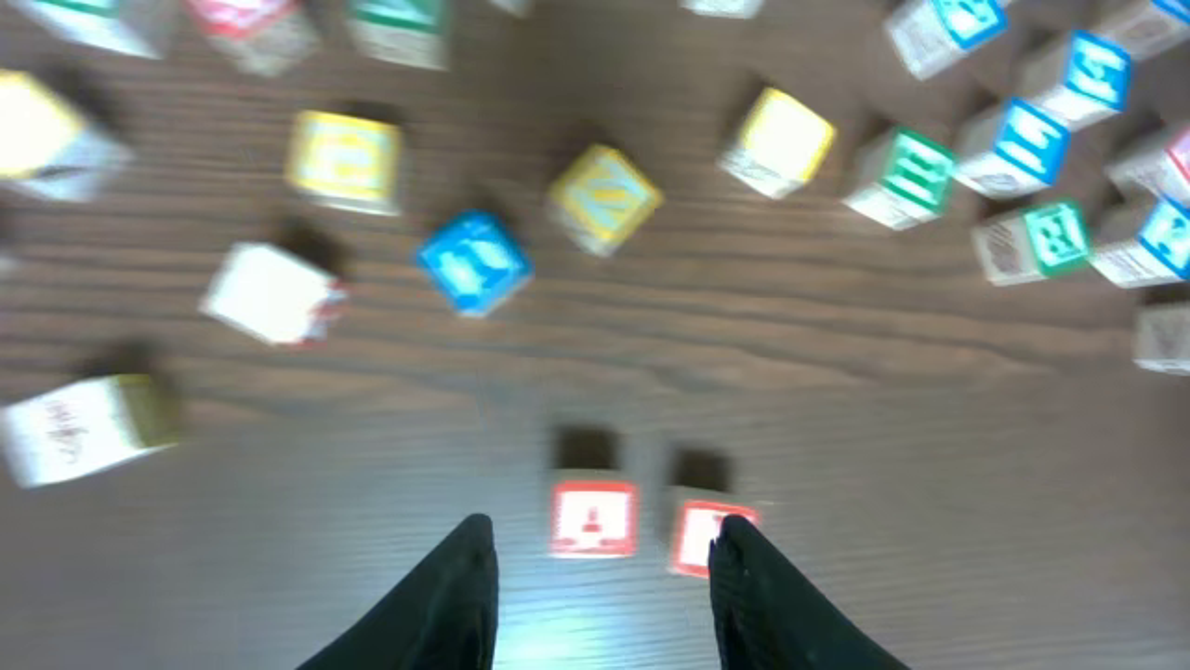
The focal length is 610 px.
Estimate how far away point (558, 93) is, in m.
0.27
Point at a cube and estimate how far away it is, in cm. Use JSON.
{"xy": [605, 198], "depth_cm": 24.3}
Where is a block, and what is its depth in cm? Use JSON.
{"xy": [473, 259], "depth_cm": 23.4}
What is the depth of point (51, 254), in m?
0.24
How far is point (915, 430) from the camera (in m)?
0.29
